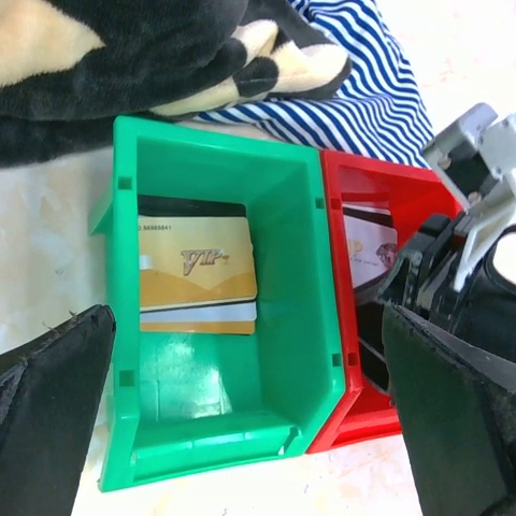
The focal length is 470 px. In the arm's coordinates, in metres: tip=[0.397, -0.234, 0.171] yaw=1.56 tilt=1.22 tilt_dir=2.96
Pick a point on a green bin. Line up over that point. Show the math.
Green bin: at (224, 400)
Where the gripper would land: (139, 358)
Gap right in the image ≈ 0.056 m
Gap up in the image ≈ -0.023 m
Image right, in the arm's axes = (cos(yaw), sin(yaw)) = (cos(1.56), sin(1.56)) = (0.011, 1.000)
Image up, in the arm's axes = (-sin(yaw), cos(yaw)) = (-1.000, 0.011)
Move = gap right × image right + gap up × image up = 0.056 × (0.011, 1.000) + (-0.023) × (-1.000, 0.011) = (0.024, 0.056) m
Target = tip + move = (0.397, -0.234) + (0.024, 0.056) = (0.421, -0.178) m
Distance to move = √(0.024² + 0.056²) = 0.061 m
Lined up before the move (within 0.02 m)? 0.061 ≥ 0.02, so no
